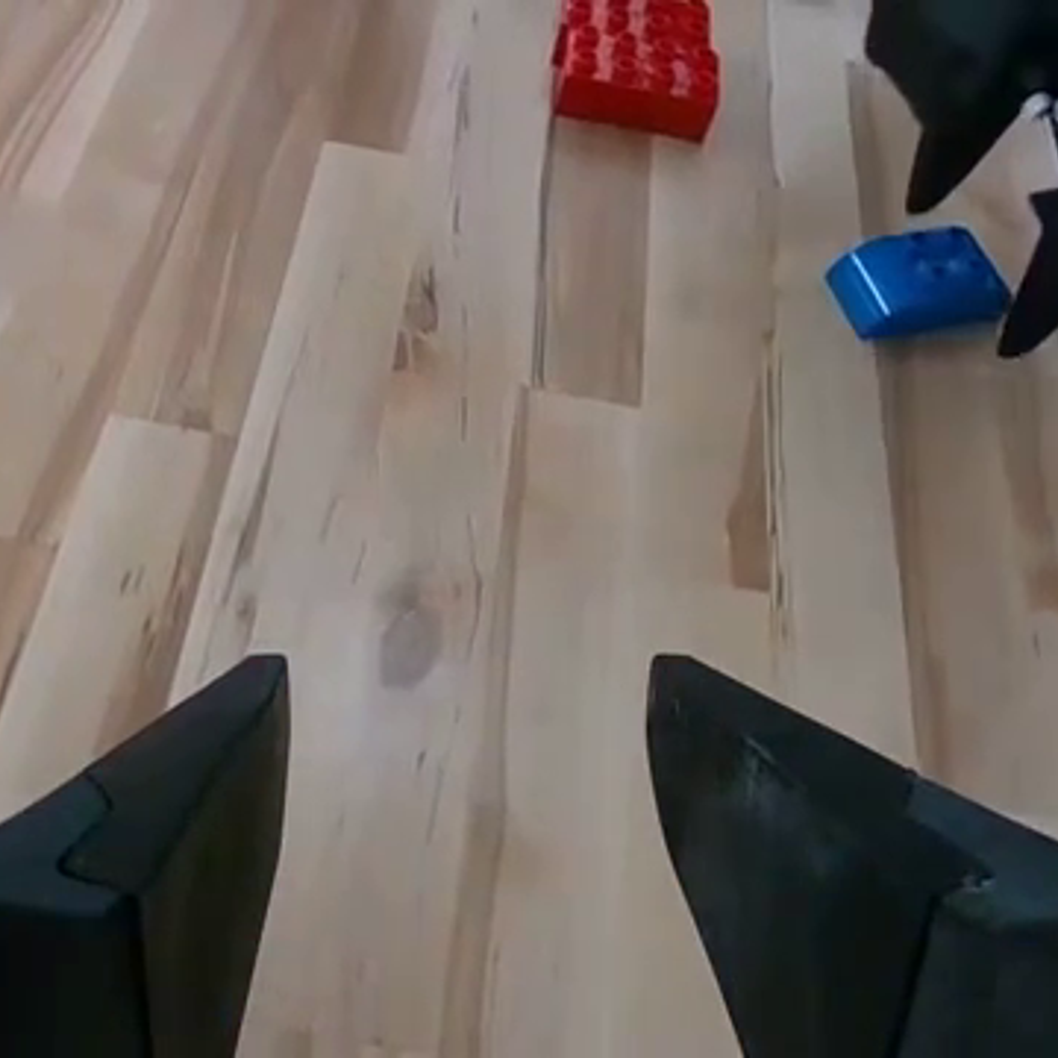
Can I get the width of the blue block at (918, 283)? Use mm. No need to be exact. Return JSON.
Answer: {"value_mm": 39}
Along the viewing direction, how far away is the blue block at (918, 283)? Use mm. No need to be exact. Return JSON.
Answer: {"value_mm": 346}
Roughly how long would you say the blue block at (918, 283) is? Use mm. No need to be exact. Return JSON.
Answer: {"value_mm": 60}
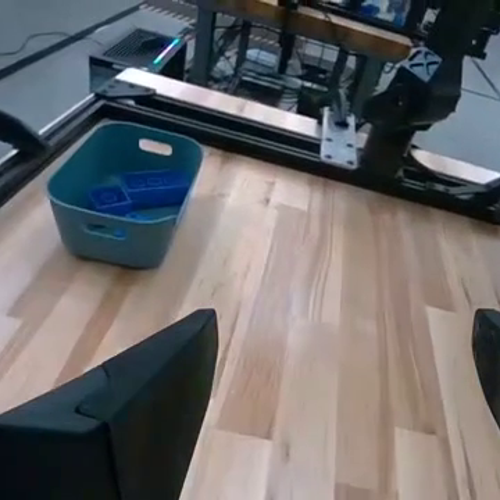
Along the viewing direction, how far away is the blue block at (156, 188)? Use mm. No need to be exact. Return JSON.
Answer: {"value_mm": 435}
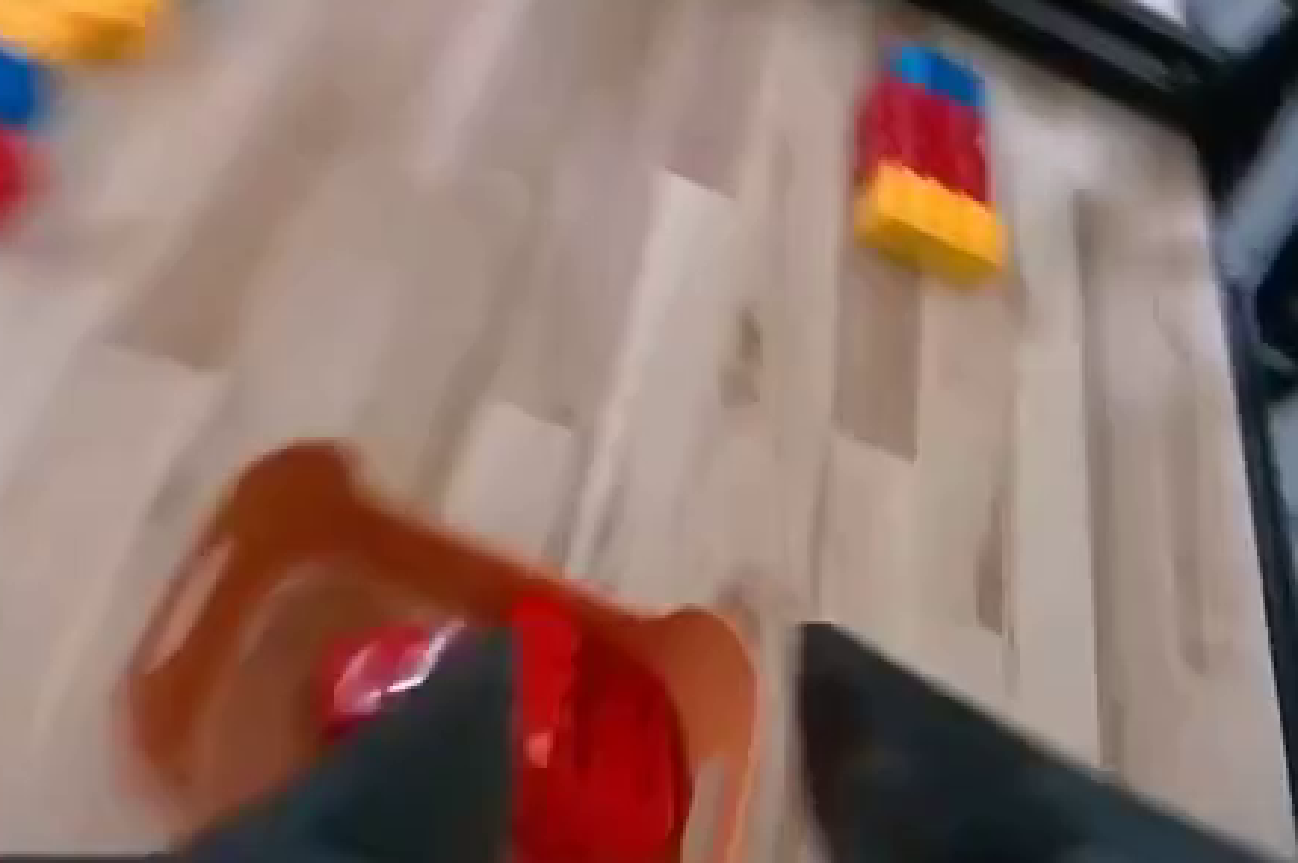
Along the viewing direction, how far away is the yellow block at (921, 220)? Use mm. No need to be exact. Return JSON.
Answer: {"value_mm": 431}
